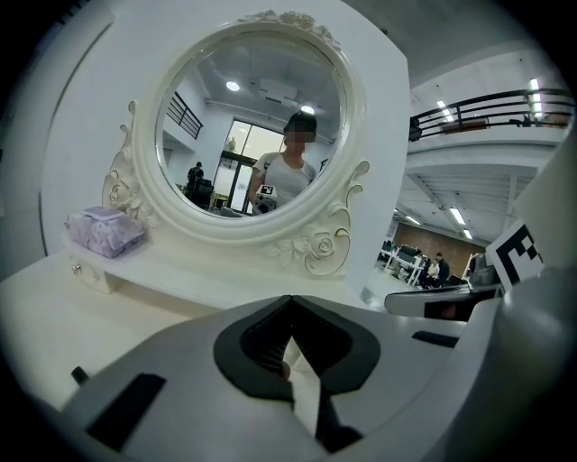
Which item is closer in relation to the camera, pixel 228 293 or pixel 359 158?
pixel 228 293

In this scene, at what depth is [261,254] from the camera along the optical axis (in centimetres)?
29.0

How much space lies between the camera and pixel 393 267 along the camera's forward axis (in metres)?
3.985

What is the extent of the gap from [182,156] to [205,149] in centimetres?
73.3

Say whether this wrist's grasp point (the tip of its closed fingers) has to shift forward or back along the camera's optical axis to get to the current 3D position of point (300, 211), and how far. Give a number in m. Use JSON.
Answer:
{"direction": "forward", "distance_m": 0.161}

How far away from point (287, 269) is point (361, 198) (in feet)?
0.894

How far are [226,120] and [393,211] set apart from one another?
16.284 feet

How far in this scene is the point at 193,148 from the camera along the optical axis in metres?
3.250

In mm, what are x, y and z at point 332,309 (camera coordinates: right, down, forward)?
(26, 49, 75)

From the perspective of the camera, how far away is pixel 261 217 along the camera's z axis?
0.266 metres

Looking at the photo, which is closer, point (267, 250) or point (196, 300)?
point (196, 300)

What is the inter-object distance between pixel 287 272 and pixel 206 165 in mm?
4528

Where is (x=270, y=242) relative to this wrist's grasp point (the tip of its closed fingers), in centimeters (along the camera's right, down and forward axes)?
(-4.8, -2.7, 17.8)

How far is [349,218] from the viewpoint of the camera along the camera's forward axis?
1.018 feet

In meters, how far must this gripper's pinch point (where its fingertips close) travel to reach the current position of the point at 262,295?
0.140

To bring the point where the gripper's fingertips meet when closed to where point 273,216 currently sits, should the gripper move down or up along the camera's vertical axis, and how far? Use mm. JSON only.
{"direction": "up", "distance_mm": 81}

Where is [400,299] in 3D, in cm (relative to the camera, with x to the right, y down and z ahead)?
(12.5, 7.8, 11.9)

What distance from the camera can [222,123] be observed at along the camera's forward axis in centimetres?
329.3

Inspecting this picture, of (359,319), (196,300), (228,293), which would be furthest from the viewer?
(228,293)

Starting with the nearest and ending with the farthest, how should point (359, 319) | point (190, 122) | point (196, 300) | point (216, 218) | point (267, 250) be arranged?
point (359, 319) < point (196, 300) < point (216, 218) < point (267, 250) < point (190, 122)

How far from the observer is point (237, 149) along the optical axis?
3617 mm

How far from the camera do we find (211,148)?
11.235ft

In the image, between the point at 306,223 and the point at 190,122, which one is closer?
the point at 306,223

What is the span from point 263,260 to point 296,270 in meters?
0.081

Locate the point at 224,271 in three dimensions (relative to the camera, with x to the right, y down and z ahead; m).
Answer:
(-0.135, 0.085, 0.258)

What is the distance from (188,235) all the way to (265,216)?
0.163 m

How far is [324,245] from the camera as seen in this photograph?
0.962 feet
